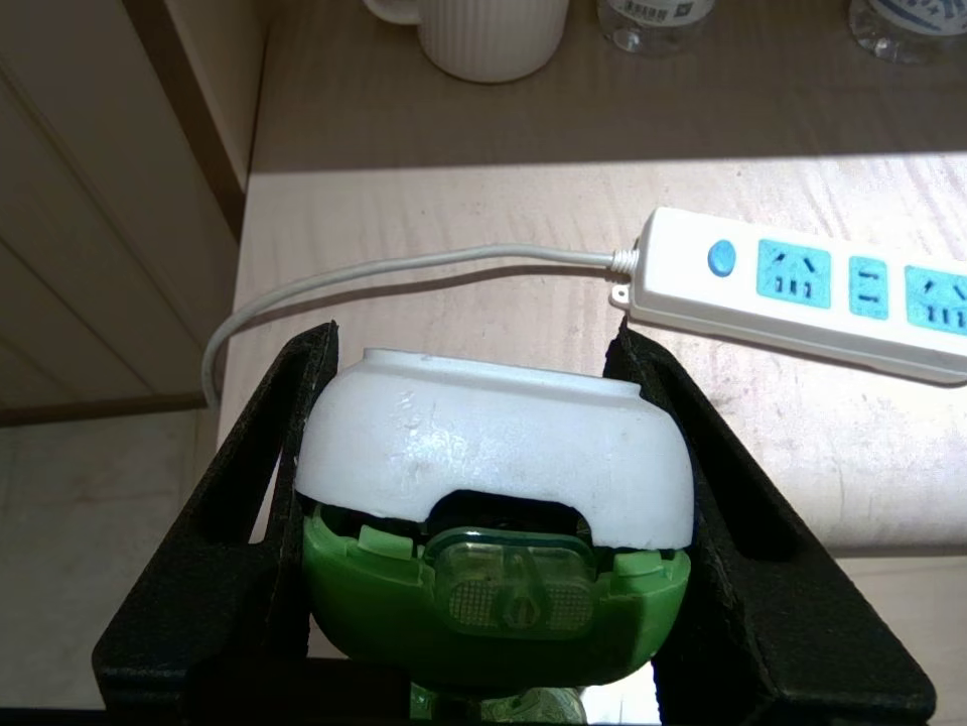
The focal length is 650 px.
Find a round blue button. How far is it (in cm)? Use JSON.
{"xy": [723, 250], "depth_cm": 30.5}
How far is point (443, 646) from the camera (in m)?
0.073
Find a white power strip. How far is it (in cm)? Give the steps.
Location: (903, 314)
Opposite edges: (807, 352), (830, 239)
Apparent span = sqrt((830 - 807)^2 + (352 - 239)^2) = 115 px
Real span ≈ 5.5 cm
Depth = focal length * real span / apparent span = 650 * 5.5 / 115 = 31.1 cm
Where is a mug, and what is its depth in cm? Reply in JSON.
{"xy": [491, 38], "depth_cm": 36.9}
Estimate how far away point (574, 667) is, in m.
0.074
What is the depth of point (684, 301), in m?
0.305
